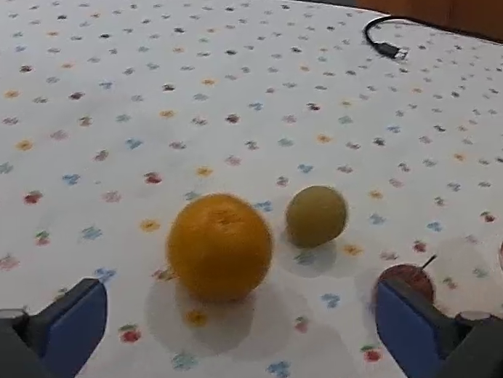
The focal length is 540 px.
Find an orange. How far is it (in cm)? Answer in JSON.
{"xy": [219, 246], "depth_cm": 18.2}
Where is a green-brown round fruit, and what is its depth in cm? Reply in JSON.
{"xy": [316, 213], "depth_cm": 22.4}
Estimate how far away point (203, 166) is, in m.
0.27
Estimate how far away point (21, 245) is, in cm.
19.9
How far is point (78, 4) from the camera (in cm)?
40.3
